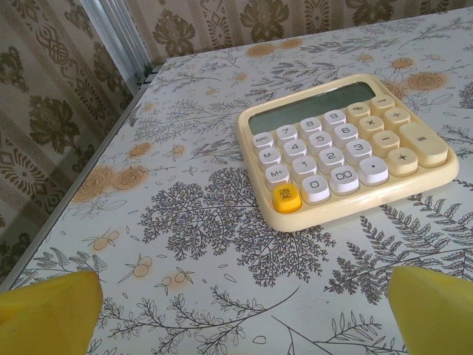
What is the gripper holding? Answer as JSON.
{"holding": null}

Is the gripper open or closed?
Open

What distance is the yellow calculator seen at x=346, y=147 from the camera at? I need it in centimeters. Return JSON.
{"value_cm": 19.1}

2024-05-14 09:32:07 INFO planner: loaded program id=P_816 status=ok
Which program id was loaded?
P_816

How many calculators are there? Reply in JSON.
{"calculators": 1}

